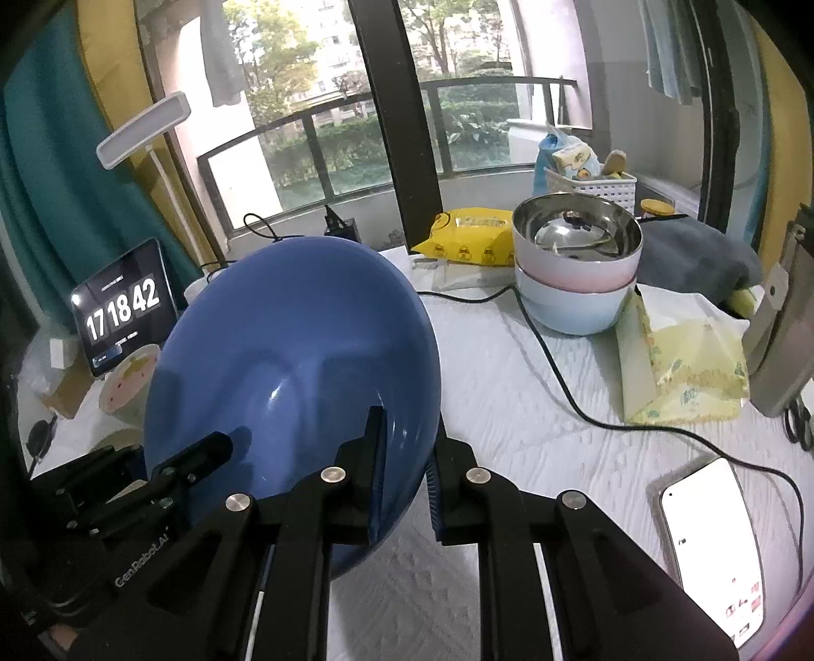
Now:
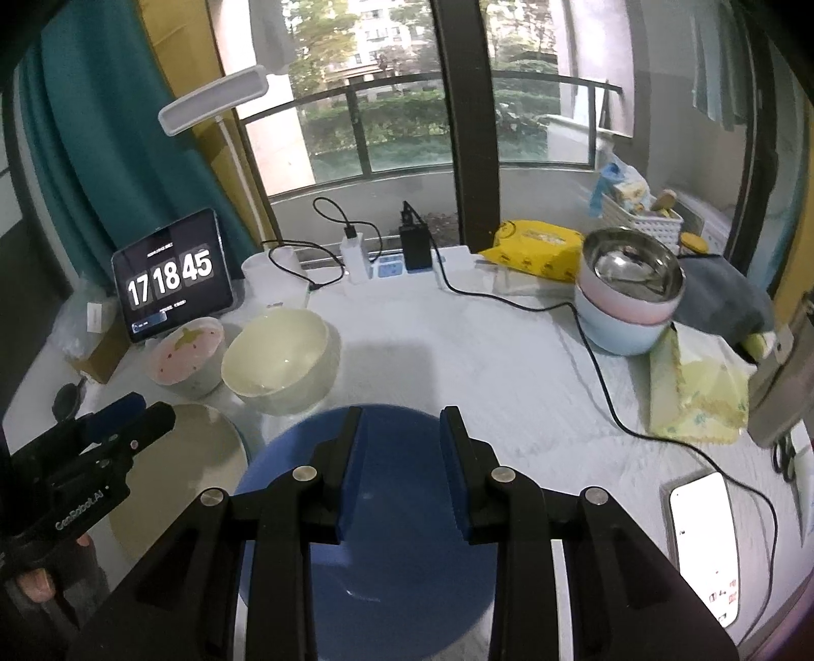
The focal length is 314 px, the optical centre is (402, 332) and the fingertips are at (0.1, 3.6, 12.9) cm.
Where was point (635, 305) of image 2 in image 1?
[584, 270]
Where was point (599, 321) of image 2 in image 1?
[544, 298]
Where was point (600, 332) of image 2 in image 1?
[549, 310]
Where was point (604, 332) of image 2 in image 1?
[553, 309]
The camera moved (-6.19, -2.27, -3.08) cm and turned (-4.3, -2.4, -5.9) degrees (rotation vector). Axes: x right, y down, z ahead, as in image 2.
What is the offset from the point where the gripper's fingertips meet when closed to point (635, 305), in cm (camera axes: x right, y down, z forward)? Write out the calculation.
Same point in image 1: (584, 270)
Lens distortion: significant, but it mostly cancels in the depth
Without the rotation = (584, 270) rotated by (4.3, 2.4, 5.9) degrees = (612, 264)
Shift in y = 264 - 305 = -41 px
Pixels from centre = 264 - 332 = -68 px
Depth = (focal length * move down - pixels from centre * move ahead) / shift = (314 * (-2.27) - (-68) * (-3.08)) / (-41) = (-712.78 - 209.44) / (-41) = -922.22 / (-41) = 22.5 cm
Right of the camera ≈ 21.1 cm
Down from the camera ≈ -2.4 cm
From the fingertips = (right, down, depth) - fingertips = (21.1, -2.4, 22.5) - (0.1, 3.6, 12.9) = (21.0, -6.0, 9.6) cm
Would the fingertips close on that exact spot? no
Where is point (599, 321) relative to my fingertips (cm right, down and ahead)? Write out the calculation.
Same point in image 1: (544, 298)
Lens distortion: too large to triangulate
Estimated depth ≈ 26.0 cm
Right of the camera ≈ 19.0 cm
Down from the camera ≈ -1.1 cm
From the fingertips = (right, down, depth) - fingertips = (19.0, -1.1, 26.0) - (0.1, 3.6, 12.9) = (18.9, -4.7, 13.1) cm
Would the fingertips close on that exact spot? no
